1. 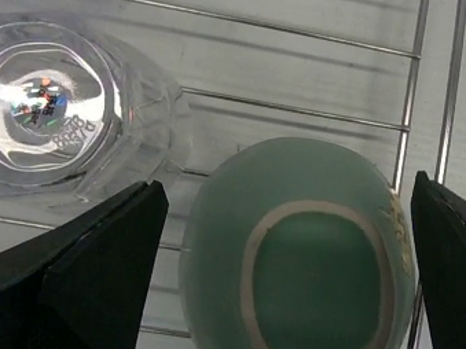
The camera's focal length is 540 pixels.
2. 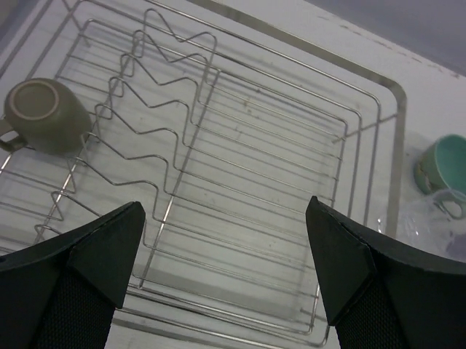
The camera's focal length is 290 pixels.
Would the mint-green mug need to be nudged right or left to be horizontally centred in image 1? left
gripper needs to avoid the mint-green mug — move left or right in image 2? left
